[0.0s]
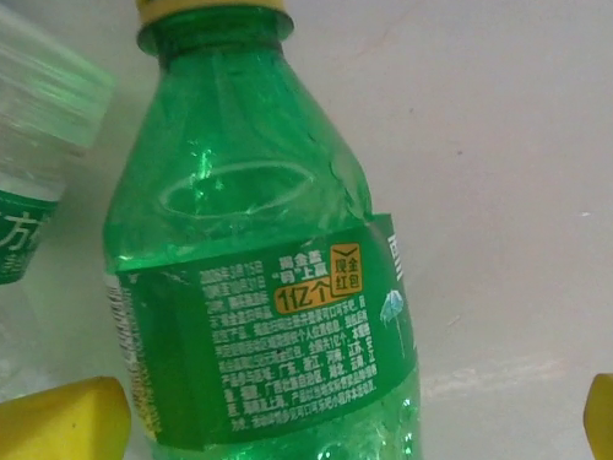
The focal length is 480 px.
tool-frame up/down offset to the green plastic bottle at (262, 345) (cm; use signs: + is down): -2
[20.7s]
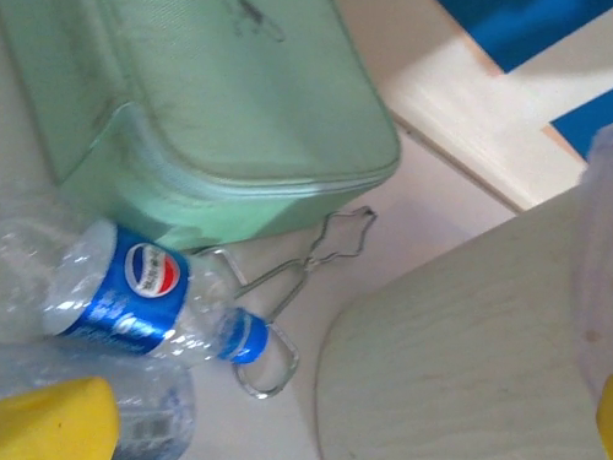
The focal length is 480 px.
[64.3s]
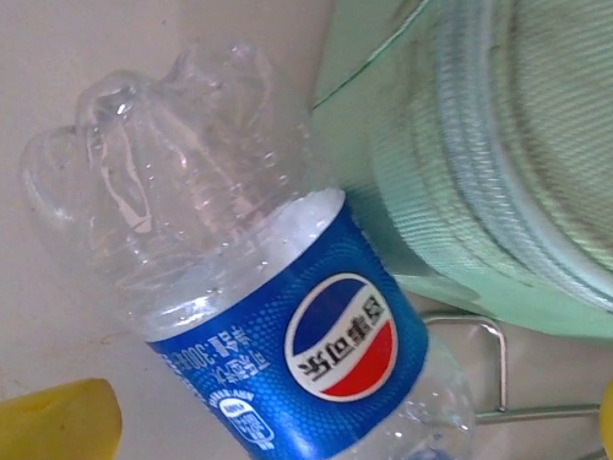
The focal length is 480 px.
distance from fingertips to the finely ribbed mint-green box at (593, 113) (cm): 7
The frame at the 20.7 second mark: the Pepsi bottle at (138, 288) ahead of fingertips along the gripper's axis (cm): 11
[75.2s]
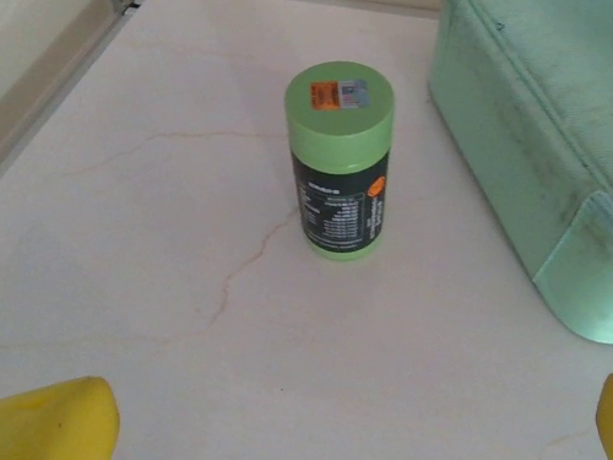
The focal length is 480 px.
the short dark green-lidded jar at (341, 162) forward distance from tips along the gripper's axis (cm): 14
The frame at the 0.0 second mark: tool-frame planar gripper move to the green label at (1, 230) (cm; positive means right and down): [-7, -3]
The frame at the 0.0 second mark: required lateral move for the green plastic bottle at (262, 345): left
